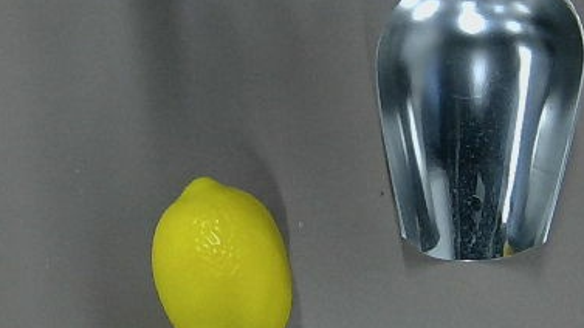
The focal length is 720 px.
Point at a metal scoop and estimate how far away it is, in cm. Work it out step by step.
Position in the image: (482, 42)
Edges: (389, 23), (580, 23)
Size in the image = 580 - 389 = 191 px
Physical size ≈ 8.7 cm
Distance = focal length * physical size / size in the image = 720 * 8.7 / 191 = 32.8 cm
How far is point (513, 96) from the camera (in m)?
0.34
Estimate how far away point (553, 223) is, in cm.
36.5
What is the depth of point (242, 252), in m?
0.32
